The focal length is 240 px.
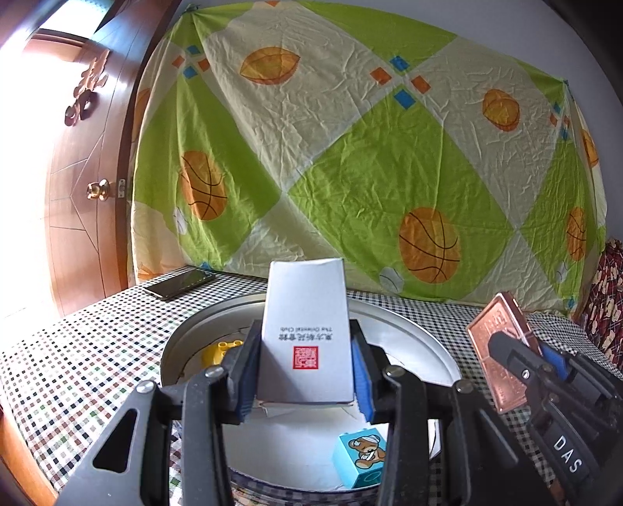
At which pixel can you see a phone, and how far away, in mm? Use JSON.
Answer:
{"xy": [179, 284], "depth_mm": 436}

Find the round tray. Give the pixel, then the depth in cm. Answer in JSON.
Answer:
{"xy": [409, 331], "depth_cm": 25.8}

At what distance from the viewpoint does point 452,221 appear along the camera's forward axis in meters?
0.423

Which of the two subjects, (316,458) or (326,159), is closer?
(316,458)

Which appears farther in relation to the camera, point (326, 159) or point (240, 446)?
point (326, 159)

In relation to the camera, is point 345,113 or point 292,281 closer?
point 292,281

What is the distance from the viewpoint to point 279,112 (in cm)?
42.1

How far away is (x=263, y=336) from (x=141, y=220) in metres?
0.597

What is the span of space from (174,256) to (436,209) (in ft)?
2.094

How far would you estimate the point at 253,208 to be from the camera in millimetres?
497

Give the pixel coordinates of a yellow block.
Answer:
(220, 350)

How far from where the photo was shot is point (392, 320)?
0.912ft

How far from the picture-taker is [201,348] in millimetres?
238

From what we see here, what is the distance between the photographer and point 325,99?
0.400 metres

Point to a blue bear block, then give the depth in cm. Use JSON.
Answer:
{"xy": [362, 455], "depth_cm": 11.7}

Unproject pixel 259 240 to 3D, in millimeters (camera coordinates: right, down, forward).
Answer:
(-98, -56, 516)

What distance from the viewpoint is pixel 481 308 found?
46.5 cm

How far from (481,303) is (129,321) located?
729 mm

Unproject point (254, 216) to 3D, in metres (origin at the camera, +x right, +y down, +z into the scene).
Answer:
(-0.109, -0.109, 0.502)

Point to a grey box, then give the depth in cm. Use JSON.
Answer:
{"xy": [306, 331], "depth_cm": 10.5}

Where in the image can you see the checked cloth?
[78, 370]

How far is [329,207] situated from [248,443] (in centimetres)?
42.1

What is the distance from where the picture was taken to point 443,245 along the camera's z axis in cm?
44.0
